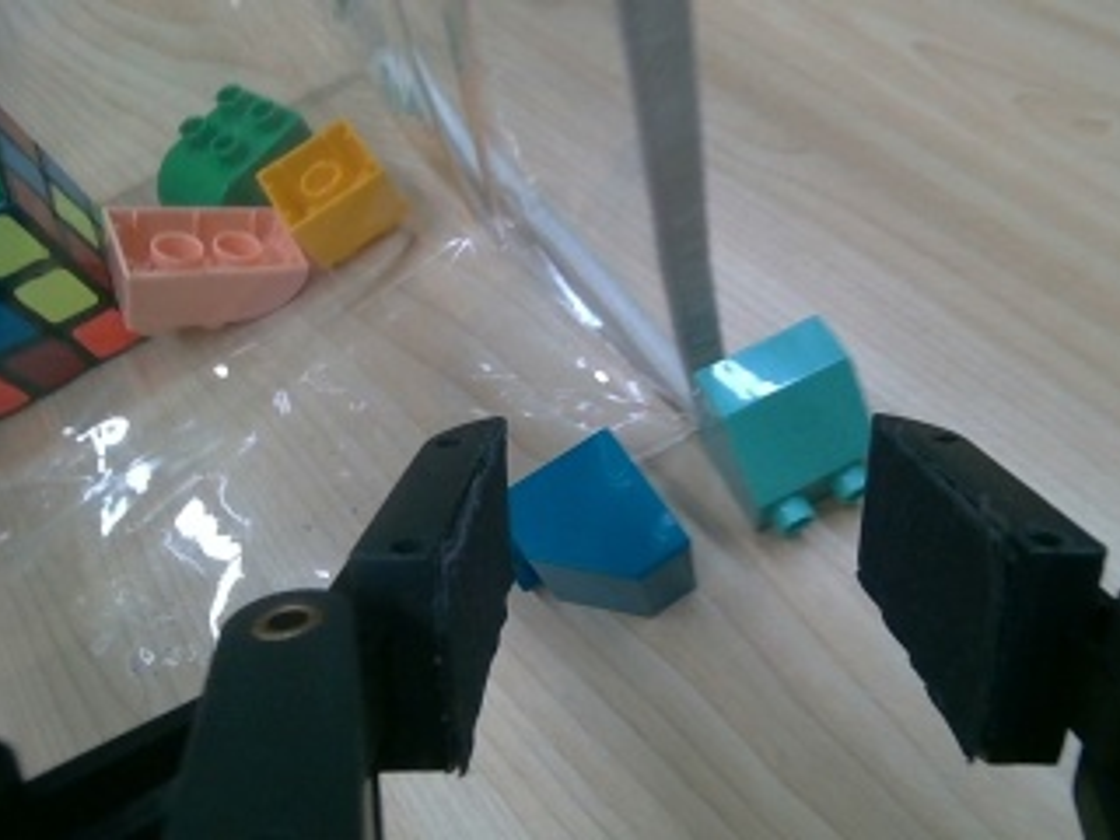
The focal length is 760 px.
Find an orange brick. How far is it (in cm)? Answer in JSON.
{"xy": [334, 190], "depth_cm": 21.8}
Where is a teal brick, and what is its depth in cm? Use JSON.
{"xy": [782, 421], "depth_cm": 16.2}
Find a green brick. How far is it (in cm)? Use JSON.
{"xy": [232, 145], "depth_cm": 23.4}
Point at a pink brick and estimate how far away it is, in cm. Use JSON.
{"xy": [204, 264], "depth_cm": 21.5}
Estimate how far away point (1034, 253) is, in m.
0.207
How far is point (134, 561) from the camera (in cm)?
19.6
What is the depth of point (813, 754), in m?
0.156
